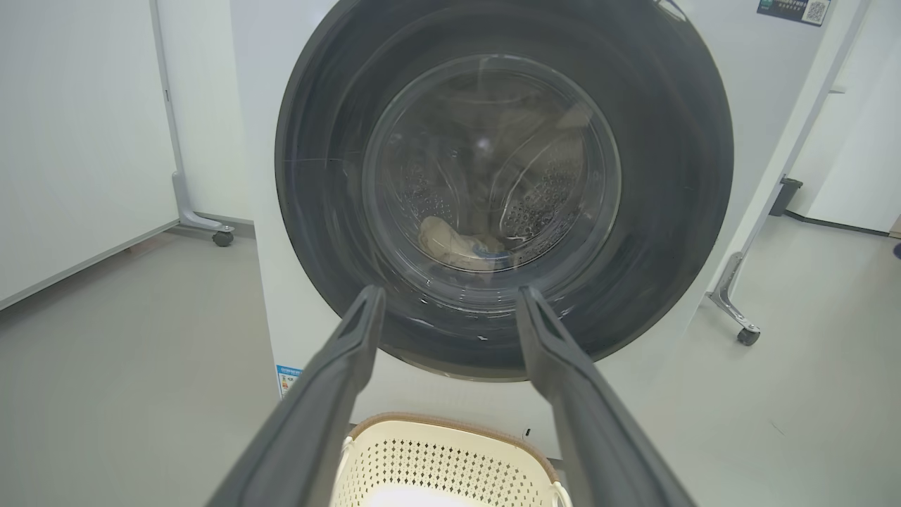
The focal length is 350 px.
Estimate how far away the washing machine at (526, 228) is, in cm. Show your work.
True size ≈ 58.1 cm
Edges: (255, 228), (735, 228)
Apparent size = 735 - 255 = 480 px
Depth = focal length · true size / apparent size = 350 · 58.1 / 480 = 42.4 cm
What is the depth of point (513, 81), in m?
0.36
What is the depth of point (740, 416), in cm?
75.9
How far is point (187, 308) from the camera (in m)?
0.86
